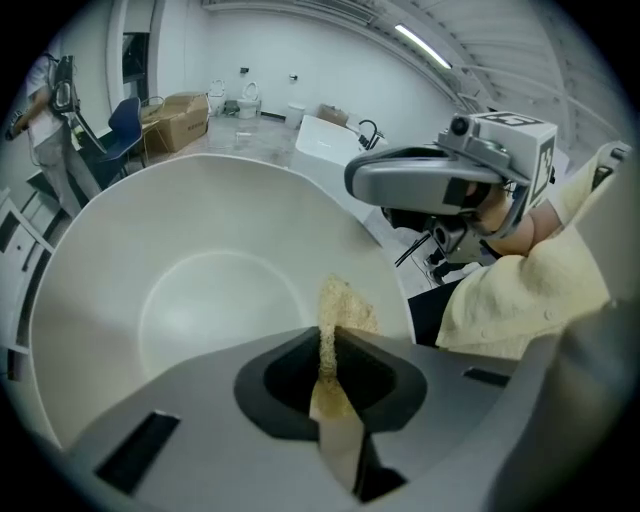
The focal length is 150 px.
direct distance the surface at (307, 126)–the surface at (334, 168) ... 0.77 m
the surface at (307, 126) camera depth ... 1.22 m
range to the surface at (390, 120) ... 2.92 m
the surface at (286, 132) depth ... 2.48 m
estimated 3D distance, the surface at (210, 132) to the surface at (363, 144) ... 2.37 m
